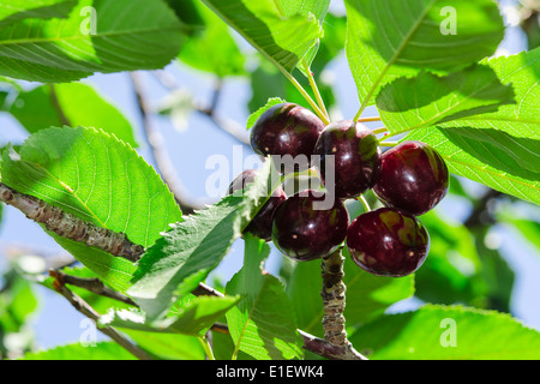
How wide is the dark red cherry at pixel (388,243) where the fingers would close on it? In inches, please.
1 inch
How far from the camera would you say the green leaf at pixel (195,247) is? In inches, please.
9 inches
